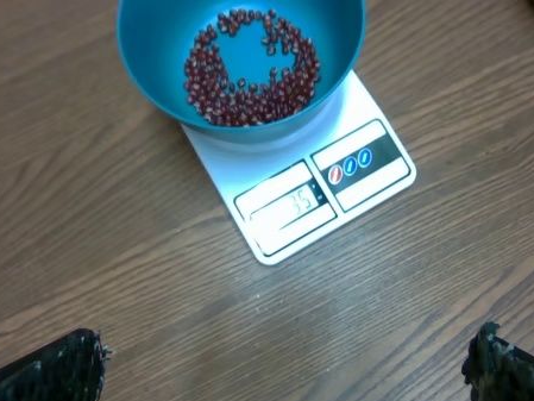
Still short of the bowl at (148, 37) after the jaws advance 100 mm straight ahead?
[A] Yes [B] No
[A]
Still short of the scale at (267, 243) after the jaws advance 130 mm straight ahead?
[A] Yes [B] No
[A]
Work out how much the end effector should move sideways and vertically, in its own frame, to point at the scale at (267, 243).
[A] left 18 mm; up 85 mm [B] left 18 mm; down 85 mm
[B]
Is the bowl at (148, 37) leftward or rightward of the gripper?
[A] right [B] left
[B]
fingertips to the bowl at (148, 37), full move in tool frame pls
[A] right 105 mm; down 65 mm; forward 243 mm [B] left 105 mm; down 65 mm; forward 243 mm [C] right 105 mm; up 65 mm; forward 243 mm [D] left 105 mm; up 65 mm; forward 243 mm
[D]
